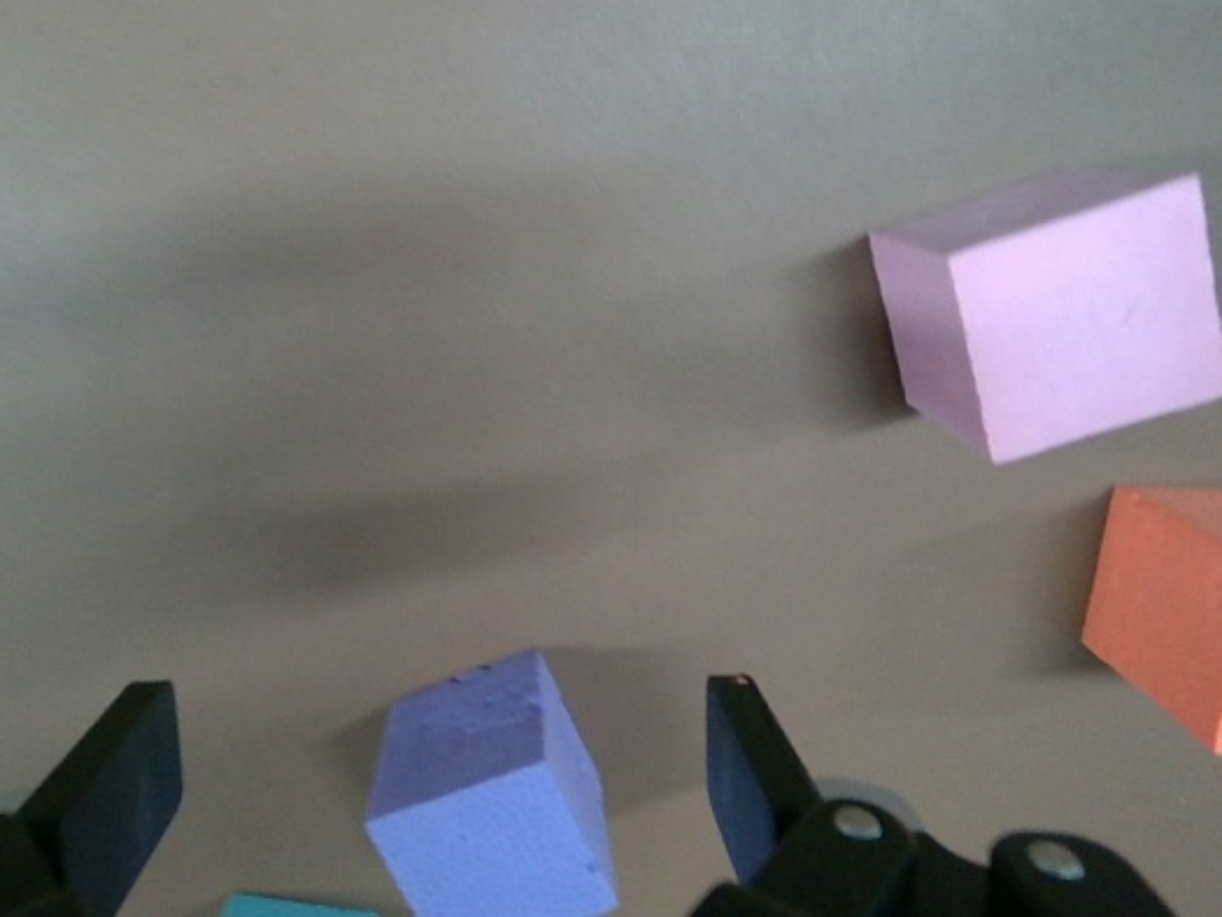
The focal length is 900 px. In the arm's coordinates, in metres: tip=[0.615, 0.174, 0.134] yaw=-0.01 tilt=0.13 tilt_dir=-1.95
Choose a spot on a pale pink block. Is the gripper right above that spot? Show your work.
Pale pink block: pixel (1057, 310)
Spot straight below the gripper: (486, 442)
Offset right in the picture: about 0.150 m
Offset up in the picture: about 0.054 m
Picture right, in the arm's axes = (cos(yaw), sin(yaw)) = (cos(-0.01), sin(-0.01)) = (1.000, -0.010)
Picture up, in the arm's axes = (-sin(yaw), cos(yaw)) = (0.010, 1.000)
Move = offset right * picture right + offset up * picture up = 0.150 * (1.000, -0.010) + 0.054 * (0.010, 1.000) = (0.151, 0.052) m
Target = tip + move = (0.615, 0.174) + (0.151, 0.052) = (0.766, 0.226) m
Length of the move = sqrt(0.151^2 + 0.052^2) = 0.160 m
Lined up (within 0.02 m)? 0.160 >= 0.02, so no
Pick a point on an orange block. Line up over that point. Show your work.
Orange block: pixel (1178, 615)
Spot straight below the gripper: (486, 442)
Offset right in the picture: about 0.211 m
Offset up in the picture: about -0.045 m
Picture right, in the arm's axes = (cos(yaw), sin(yaw)) = (cos(-0.01), sin(-0.01)) = (1.000, -0.010)
Picture up, in the arm's axes = (-sin(yaw), cos(yaw)) = (0.010, 1.000)
Move = offset right * picture right + offset up * picture up = 0.211 * (1.000, -0.010) + (-0.045) * (0.010, 1.000) = (0.211, -0.047) m
Target = tip + move = (0.615, 0.174) + (0.211, -0.047) = (0.826, 0.127) m
Length of the move = sqrt(0.211^2 + (-0.047)^2) = 0.216 m
Already lined up (within 0.02 m)? 0.216 >= 0.02, so no
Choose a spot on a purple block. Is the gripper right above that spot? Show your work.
Purple block: pixel (492, 787)
Spot straight below the gripper: (486, 442)
Offset right in the picture: about 0.003 m
Offset up in the picture: about -0.089 m
Picture right, in the arm's axes = (cos(yaw), sin(yaw)) = (cos(-0.01), sin(-0.01)) = (1.000, -0.010)
Picture up, in the arm's axes = (-sin(yaw), cos(yaw)) = (0.010, 1.000)
Move = offset right * picture right + offset up * picture up = 0.003 * (1.000, -0.010) + (-0.089) * (0.010, 1.000) = (0.002, -0.089) m
Target = tip + move = (0.615, 0.174) + (0.002, -0.089) = (0.617, 0.085) m
Length of the move = sqrt(0.002^2 + (-0.089)^2) = 0.089 m
Lined up (within 0.02 m)? 0.089 >= 0.02, so no
